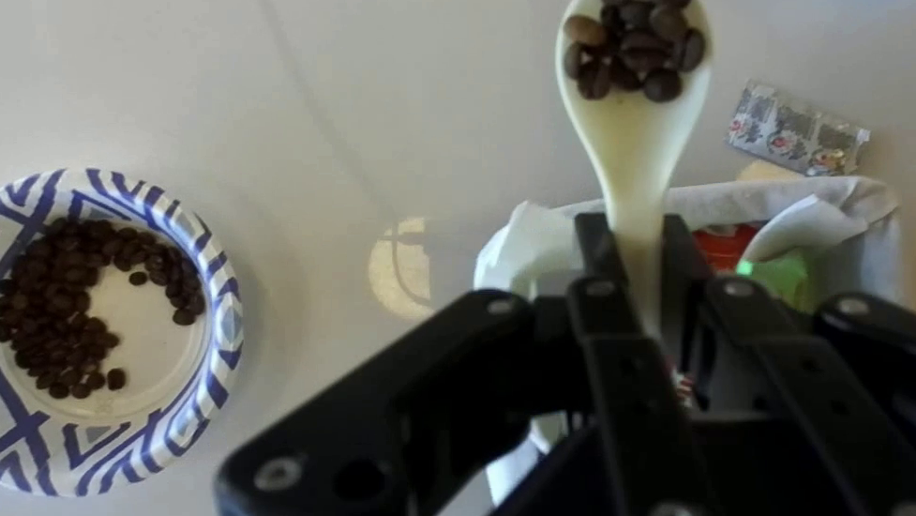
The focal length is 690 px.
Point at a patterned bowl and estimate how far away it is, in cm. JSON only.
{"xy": [69, 447], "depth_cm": 33.1}
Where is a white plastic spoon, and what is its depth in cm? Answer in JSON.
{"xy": [632, 129], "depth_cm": 16.3}
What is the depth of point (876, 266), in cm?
29.2
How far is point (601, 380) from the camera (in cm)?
9.4
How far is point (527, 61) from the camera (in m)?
0.374
